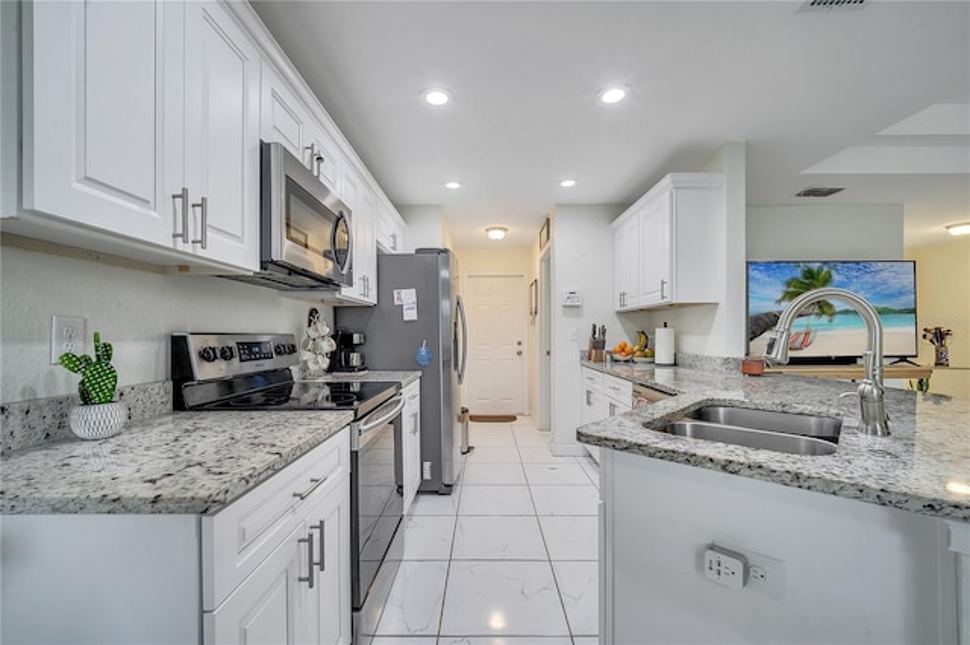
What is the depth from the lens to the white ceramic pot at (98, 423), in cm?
99.0
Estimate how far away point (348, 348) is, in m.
2.801
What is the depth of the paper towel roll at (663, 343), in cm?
332.6
